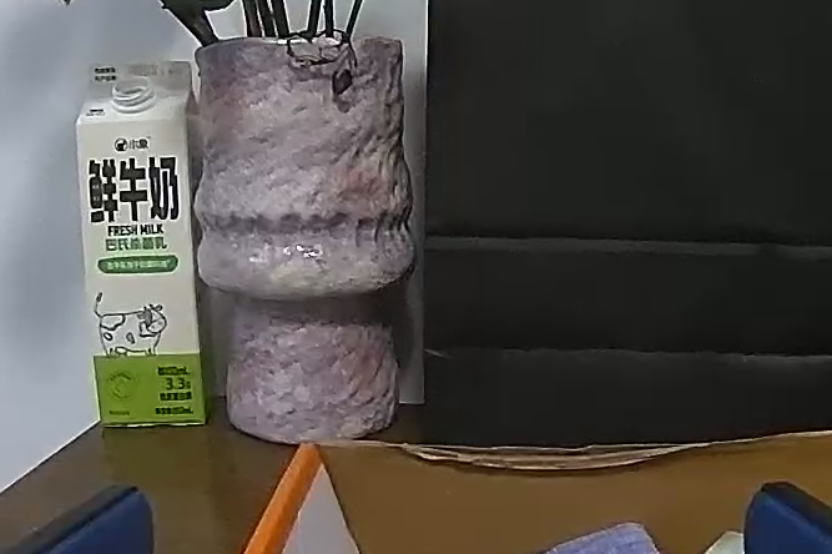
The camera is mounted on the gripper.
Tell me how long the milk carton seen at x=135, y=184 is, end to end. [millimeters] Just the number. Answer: 232
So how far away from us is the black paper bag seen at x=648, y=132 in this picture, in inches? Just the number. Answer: 19.7
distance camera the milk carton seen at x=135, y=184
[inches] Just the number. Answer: 22.0
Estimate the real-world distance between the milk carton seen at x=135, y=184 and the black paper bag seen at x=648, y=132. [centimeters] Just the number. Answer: 31.1
